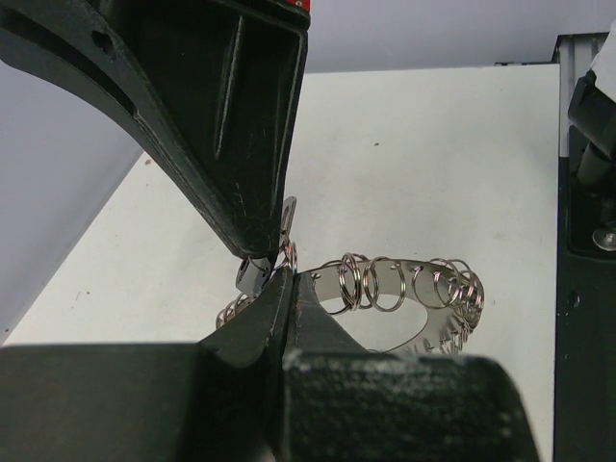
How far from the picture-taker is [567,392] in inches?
13.21

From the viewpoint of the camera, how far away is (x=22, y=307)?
60.2 centimetres

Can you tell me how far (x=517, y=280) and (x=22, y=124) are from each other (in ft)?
2.385

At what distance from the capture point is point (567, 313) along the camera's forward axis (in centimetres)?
37.2

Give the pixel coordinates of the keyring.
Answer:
[414, 289]

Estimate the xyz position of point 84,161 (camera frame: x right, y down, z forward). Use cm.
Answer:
(-40.5, -13.5, 68.5)

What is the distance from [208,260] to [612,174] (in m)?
0.493

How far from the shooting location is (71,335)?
53.1 cm

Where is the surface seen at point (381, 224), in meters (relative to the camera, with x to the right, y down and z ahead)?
(0.098, -0.014, 0.492)

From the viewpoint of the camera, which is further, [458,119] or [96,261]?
[96,261]

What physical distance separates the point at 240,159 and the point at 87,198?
0.692 m

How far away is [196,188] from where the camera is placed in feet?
0.417

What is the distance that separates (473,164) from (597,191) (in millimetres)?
142

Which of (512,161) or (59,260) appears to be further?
(59,260)

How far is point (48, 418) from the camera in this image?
0.098 ft

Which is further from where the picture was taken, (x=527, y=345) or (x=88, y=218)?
(x=88, y=218)

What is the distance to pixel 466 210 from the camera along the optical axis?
0.470 meters

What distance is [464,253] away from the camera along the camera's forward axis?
1.436 ft
